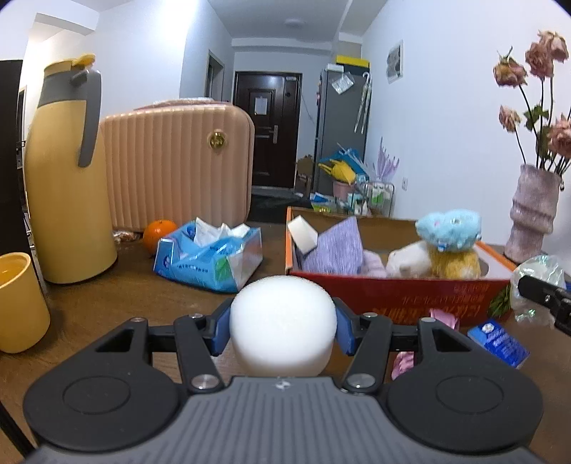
camera-to-surface at (504, 150) minus camera-to-surface at (170, 164)? Measure in millimeters. A rough figure will do. Answer in a sentence.
Answer: The additional distance from the camera to the surface at (504, 150), beyond the surface at (170, 164), is 339 millimetres.
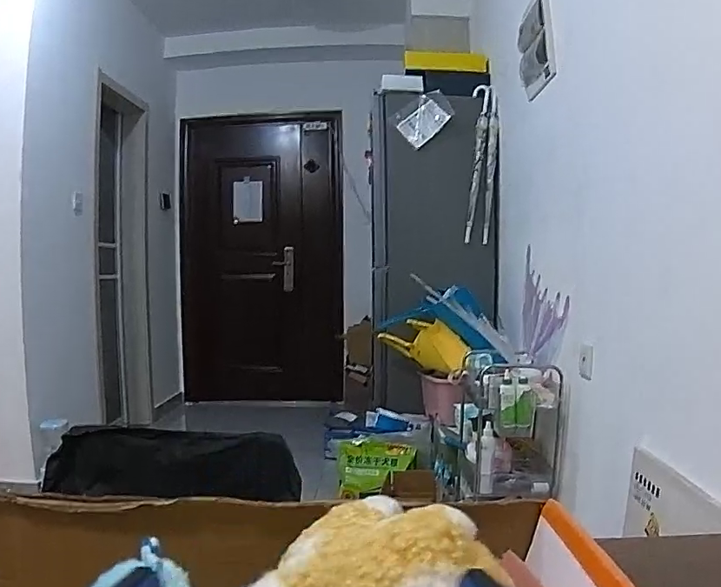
camera-to-surface at (228, 378) minus camera-to-surface at (399, 374)? Measure in millimeters. A rough figure will do. Answer in a sentence.
Answer: The additional distance from the camera to the surface at (228, 378), beyond the surface at (399, 374), is 1817 millimetres.
